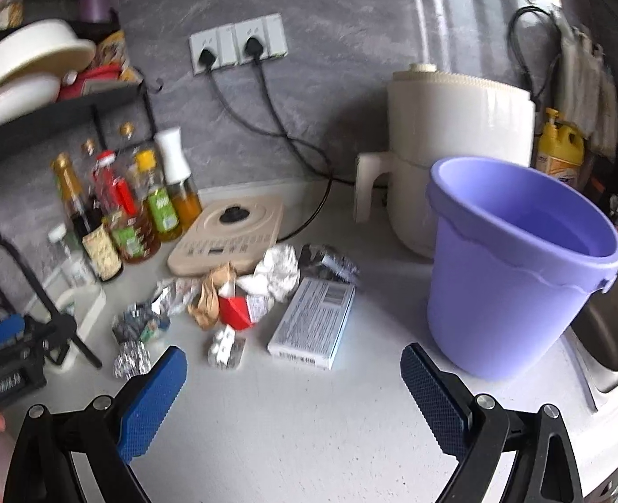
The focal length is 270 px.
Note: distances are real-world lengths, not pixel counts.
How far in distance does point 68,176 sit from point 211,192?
0.308 m

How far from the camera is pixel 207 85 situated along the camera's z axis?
1.390 feet

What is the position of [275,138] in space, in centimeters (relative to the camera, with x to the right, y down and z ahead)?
(-6.2, -21.7, 48.9)

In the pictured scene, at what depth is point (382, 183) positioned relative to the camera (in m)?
0.518

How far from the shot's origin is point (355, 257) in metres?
0.389

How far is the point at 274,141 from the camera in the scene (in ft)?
1.613

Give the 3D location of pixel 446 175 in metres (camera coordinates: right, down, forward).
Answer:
(0.125, -0.070, 0.219)

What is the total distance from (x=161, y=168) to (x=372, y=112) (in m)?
0.408

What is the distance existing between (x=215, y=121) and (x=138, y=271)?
319mm

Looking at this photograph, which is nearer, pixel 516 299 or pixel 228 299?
pixel 516 299

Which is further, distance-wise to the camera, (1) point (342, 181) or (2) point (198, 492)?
(1) point (342, 181)

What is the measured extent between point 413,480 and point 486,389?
0.114 metres

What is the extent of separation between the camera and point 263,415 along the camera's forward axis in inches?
8.24

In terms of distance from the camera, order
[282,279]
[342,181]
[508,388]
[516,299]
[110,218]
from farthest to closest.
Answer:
[342,181]
[110,218]
[282,279]
[508,388]
[516,299]

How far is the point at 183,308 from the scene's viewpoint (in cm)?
31.0

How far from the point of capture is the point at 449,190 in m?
0.168

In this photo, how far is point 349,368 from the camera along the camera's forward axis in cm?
24.5

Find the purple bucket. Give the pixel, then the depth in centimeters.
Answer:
(509, 270), 13.3 centimeters
